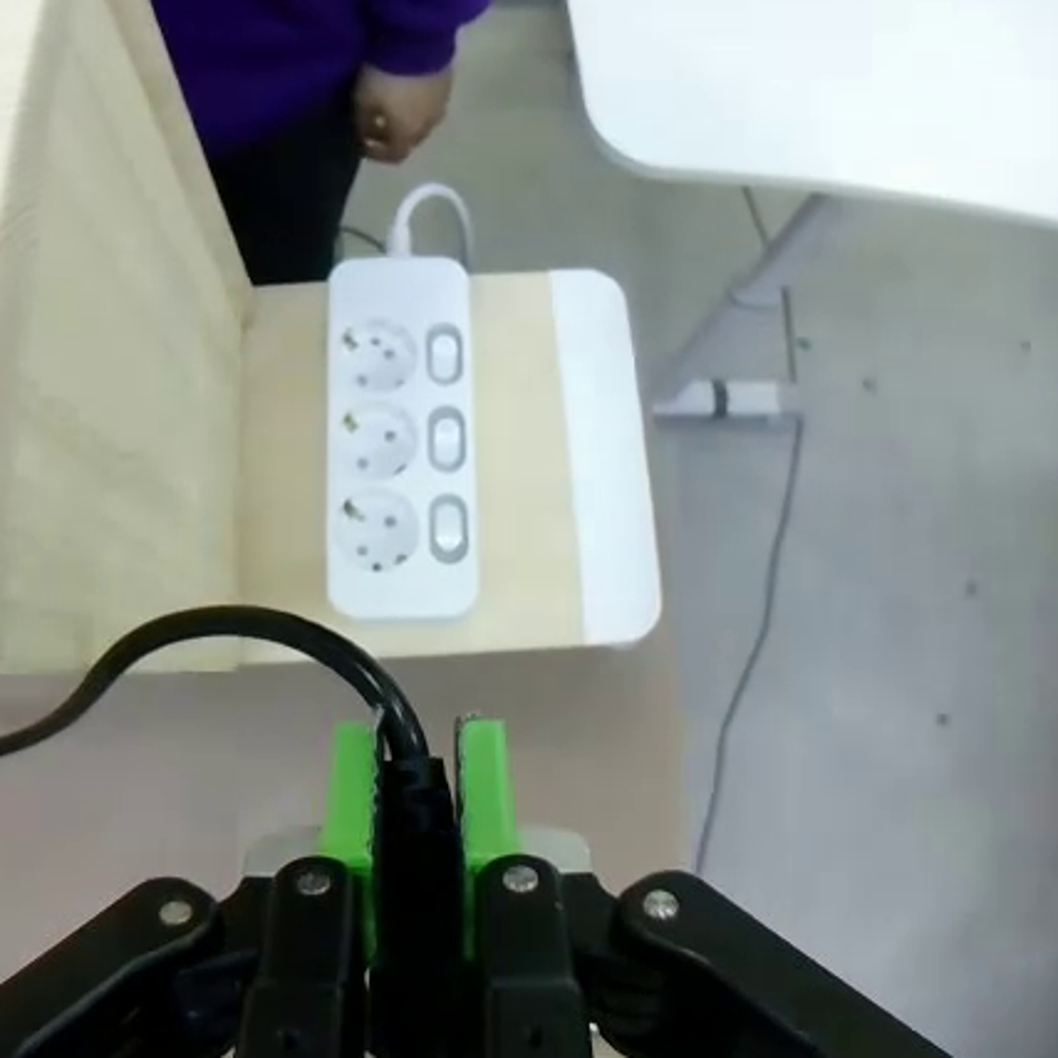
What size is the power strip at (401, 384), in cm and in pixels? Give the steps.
Actual size ≈ 17.5 cm
Edge pixels: (401, 256), (401, 618)
Size in pixels = 618 - 256 = 362 px
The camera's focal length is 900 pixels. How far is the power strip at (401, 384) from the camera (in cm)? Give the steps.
Distance from the camera = focal length * actual size / size in pixels = 900 * 17.5 / 362 = 43.5 cm
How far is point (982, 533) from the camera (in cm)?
140.6
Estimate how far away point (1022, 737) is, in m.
1.343
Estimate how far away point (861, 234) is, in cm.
150.3
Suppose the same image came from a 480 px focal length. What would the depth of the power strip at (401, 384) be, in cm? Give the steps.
Distance from the camera = focal length * actual size / size in pixels = 480 * 17.5 / 362 = 23.2 cm
